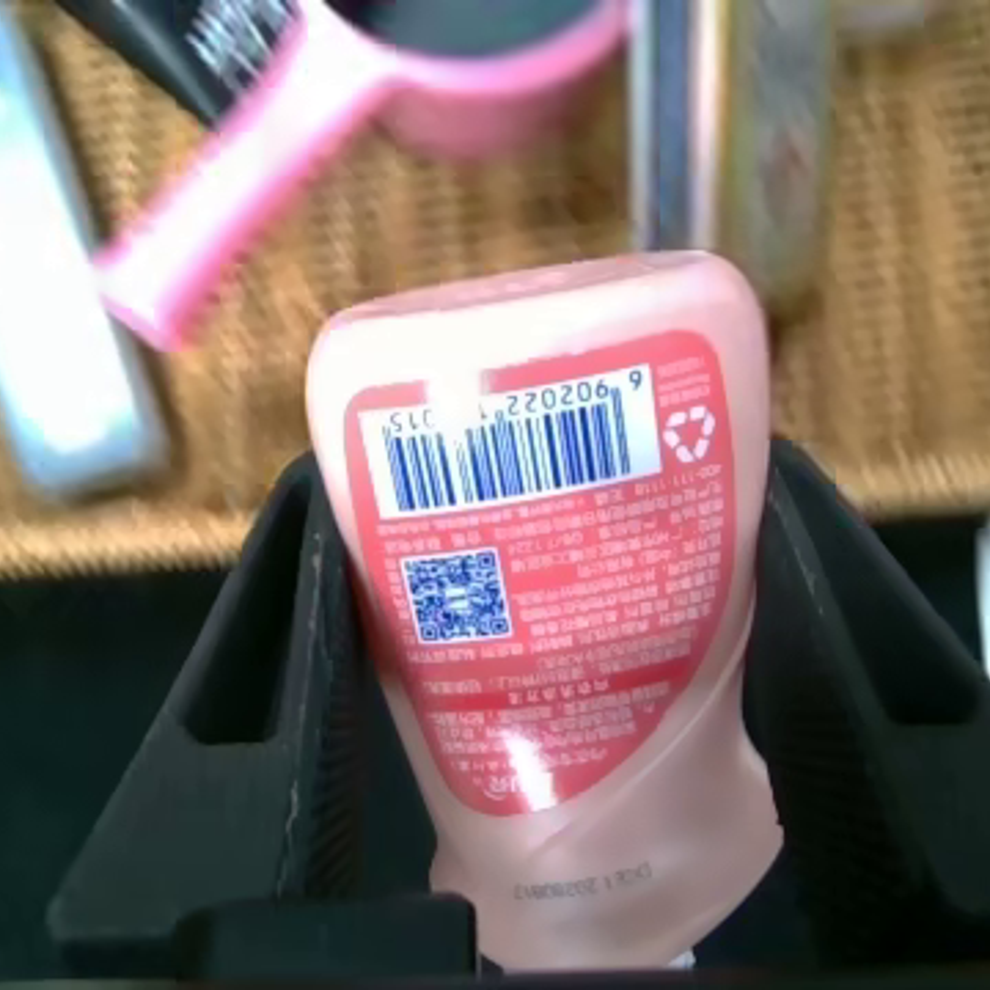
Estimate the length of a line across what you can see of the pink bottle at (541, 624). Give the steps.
Real size ≈ 4.4 cm
Endpoints: (373, 649), (751, 595)
Size in pixels = √((751 − 373)² + (649 − 595)²) = 382 px
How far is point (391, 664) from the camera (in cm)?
10.4
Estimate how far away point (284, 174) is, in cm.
18.1
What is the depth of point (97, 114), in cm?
24.3
